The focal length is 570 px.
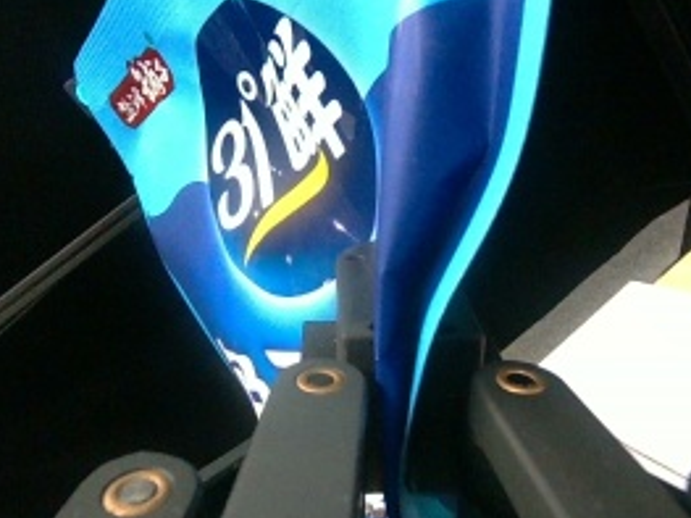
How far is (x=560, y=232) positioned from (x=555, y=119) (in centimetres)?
27.8

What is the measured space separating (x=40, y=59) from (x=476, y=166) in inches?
43.72

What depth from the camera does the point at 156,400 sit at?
1.153 metres

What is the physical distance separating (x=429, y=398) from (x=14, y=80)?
111.5 cm

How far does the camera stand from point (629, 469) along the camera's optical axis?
58 millimetres

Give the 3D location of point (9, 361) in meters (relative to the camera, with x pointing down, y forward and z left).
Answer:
(0.191, 1.039, 0.626)

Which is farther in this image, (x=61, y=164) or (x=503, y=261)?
(x=503, y=261)

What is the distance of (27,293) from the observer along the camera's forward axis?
39.69 inches

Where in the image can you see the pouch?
(300, 148)

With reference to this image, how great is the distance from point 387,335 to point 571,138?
1451mm

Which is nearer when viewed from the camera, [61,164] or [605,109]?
[61,164]

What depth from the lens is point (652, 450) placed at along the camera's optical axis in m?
0.410

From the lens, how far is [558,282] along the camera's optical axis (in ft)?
4.831

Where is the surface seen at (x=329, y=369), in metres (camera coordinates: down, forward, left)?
(0.015, 0.077, 0.002)

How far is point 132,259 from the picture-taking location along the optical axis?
1072 millimetres

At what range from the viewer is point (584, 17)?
52.35 inches

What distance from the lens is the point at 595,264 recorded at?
150.0cm

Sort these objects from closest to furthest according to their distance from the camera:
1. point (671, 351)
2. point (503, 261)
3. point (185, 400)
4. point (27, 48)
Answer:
point (671, 351) < point (27, 48) < point (185, 400) < point (503, 261)
